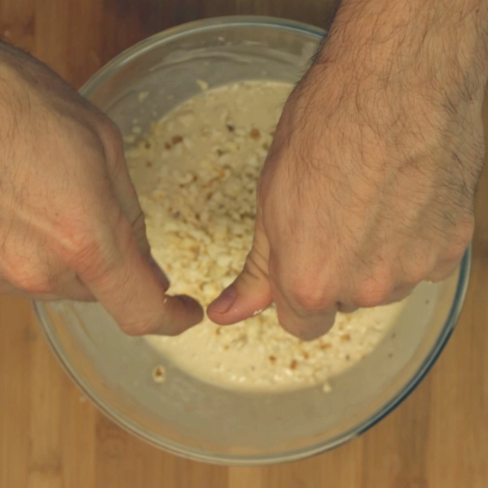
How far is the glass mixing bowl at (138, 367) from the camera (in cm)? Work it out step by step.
Edges: (252, 16), (252, 463)
Actual size ≈ 22.0 cm
Size in pixels = 463 − 16 = 447 px
Focal length ≈ 1430 px
Depth = focal length × actual size ÷ size in pixels = 1430 × 22.0 ÷ 447 = 70.4 cm
